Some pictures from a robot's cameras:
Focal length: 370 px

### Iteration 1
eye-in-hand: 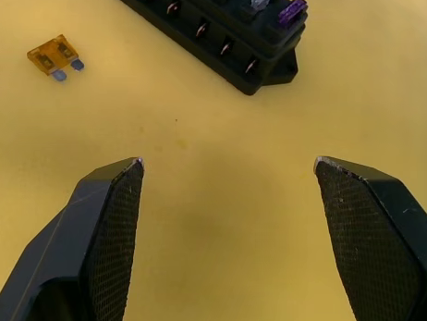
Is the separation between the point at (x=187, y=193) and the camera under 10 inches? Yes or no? yes
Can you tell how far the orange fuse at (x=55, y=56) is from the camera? ~6.2 inches
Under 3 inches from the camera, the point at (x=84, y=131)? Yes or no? no

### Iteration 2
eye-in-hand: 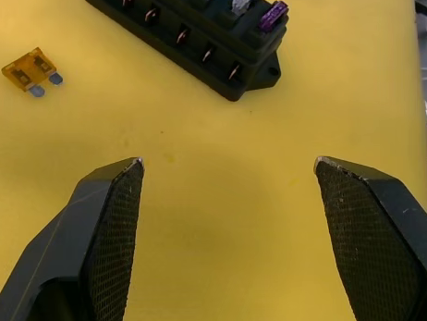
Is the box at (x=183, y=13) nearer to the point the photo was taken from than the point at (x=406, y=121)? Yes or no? yes
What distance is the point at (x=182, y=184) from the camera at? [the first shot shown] ~6.1 inches
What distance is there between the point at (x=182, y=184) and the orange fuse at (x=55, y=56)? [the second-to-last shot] ~3.2 inches
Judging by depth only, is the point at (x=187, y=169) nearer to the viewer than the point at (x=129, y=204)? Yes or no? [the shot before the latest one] no
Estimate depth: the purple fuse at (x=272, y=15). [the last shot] ~6.2 inches
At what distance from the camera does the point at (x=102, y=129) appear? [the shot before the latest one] ~6.2 inches
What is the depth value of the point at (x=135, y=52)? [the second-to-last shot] ~7.0 inches
